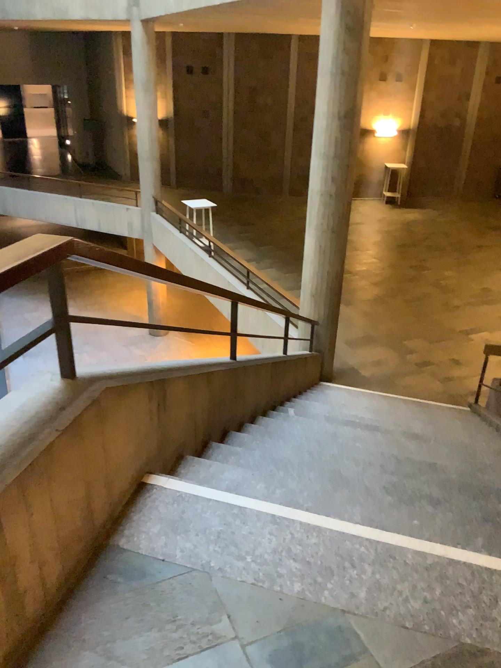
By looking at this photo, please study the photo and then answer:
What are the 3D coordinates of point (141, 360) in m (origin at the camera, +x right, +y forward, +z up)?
(-0.44, 2.22, -0.13)

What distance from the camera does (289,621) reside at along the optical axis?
1539mm

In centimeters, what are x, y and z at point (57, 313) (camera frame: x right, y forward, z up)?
(-55, 158, 4)

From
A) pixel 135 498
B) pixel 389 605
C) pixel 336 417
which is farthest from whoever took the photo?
pixel 336 417

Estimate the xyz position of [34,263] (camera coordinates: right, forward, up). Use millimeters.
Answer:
(-530, 1360, 155)

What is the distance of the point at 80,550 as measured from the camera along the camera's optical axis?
1.67 metres

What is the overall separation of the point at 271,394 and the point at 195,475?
1767 mm

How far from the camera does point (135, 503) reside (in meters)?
1.94

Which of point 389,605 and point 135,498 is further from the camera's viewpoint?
point 135,498

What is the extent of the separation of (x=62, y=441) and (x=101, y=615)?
1.64 ft

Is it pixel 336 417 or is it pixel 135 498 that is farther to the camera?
pixel 336 417

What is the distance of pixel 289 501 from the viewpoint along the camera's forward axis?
82.7 inches

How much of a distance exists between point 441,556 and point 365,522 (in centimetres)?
28

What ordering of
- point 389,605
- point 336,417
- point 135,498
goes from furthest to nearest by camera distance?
point 336,417 → point 135,498 → point 389,605

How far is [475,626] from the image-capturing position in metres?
1.54

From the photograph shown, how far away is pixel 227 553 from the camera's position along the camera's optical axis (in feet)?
5.69

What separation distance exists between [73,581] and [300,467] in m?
1.26

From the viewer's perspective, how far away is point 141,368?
2.06 m

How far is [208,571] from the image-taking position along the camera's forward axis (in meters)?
1.67

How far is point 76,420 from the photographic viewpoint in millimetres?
1549

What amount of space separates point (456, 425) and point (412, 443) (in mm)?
1087

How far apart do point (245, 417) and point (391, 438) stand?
98 cm
